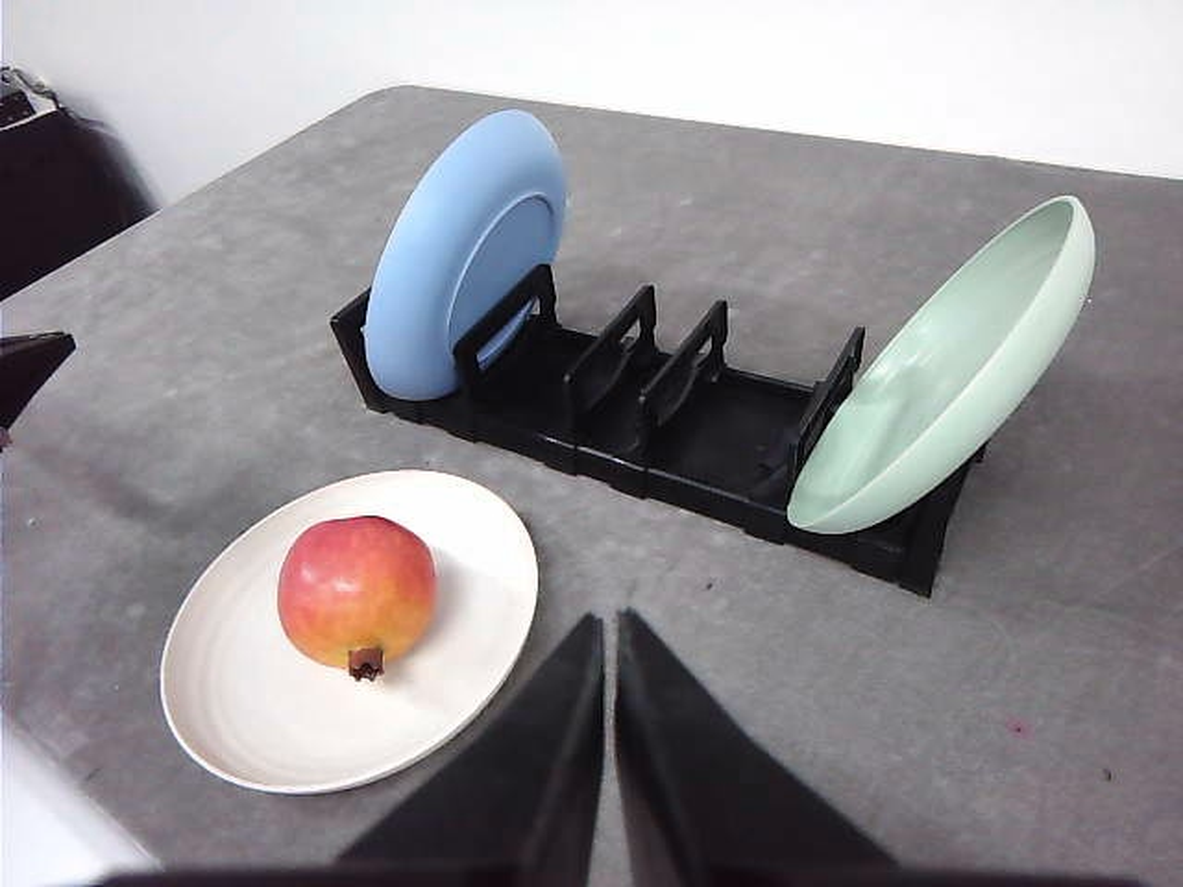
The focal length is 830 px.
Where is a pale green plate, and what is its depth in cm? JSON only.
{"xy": [971, 352], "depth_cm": 43.6}
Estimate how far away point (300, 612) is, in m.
0.403
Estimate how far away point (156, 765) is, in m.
0.420
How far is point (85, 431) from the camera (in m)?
0.632
